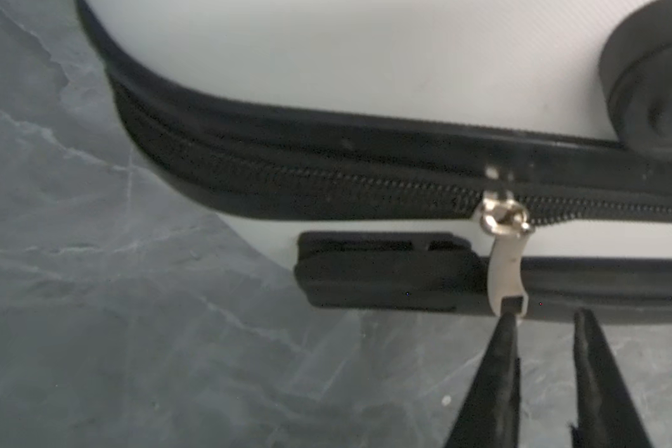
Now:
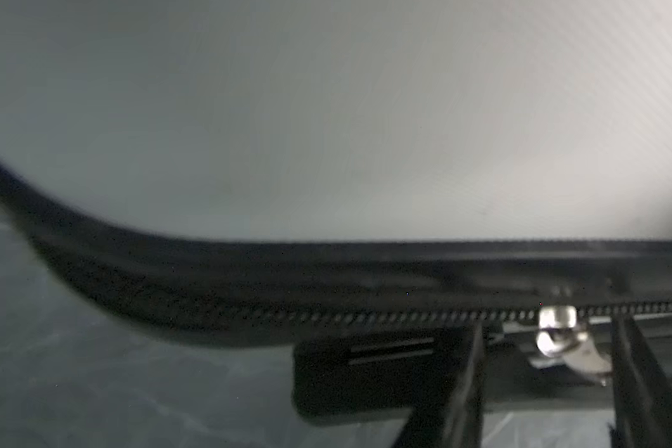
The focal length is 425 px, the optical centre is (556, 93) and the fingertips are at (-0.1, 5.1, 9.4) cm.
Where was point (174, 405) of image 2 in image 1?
[219, 303]
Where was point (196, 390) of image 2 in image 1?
[236, 294]
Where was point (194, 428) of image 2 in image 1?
[233, 322]
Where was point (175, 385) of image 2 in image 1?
[221, 289]
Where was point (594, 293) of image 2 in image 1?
[526, 179]
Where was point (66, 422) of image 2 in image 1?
[139, 308]
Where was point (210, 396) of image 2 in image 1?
[246, 299]
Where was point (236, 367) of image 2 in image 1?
[267, 281]
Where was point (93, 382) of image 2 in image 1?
[160, 281]
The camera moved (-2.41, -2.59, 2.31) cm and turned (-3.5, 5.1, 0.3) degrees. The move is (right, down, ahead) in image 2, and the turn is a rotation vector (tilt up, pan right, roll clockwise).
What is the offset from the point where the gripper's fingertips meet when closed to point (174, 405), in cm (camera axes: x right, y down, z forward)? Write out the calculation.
In image 1: (219, 303)
Lens distortion: small
Without the rotation = (219, 303) rotated by (3.5, -5.1, -0.3) degrees = (165, 288)
Shift in y = 288 - 405 = -117 px
Pixels from centre = 288 - 93 = 195 px
Depth = (focal length × move down - pixels from centre × move ahead) / shift = (425 × (-2.59) - 195 × 2.31) / (-117) = (-1100.75 - 450.45) / (-117) = -1551.2 / (-117) = 13.3 cm
Right of the camera ≈ -12.0 cm
Down from the camera ≈ 9.2 cm
Offset = (right, down, depth) - fingertips = (-12.0, 9.2, 13.3) - (-0.1, 5.1, 9.4) = (-11.9, 4.1, 3.9) cm
Would closing now pinch that exact spot? no
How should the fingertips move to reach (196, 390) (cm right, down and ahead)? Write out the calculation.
In image 1: (236, 294)
Lens distortion: small
Without the rotation = (236, 294) rotated by (3.5, -5.1, -0.3) degrees = (184, 278)
Shift in y = 278 - 390 = -112 px
Pixels from centre = 278 - 93 = 185 px
Depth = (focal length × move down - pixels from centre × move ahead) / shift = (425 × (-2.59) - 185 × 2.31) / (-112) = (-1100.75 - 427.35) / (-112) = -1528.1 / (-112) = 13.6 cm
Right of the camera ≈ -11.5 cm
Down from the camera ≈ 8.9 cm
Offset = (right, down, depth) - fingertips = (-11.5, 8.9, 13.6) - (-0.1, 5.1, 9.4) = (-11.4, 3.8, 4.2) cm
Would closing now pinch that exact spot? no
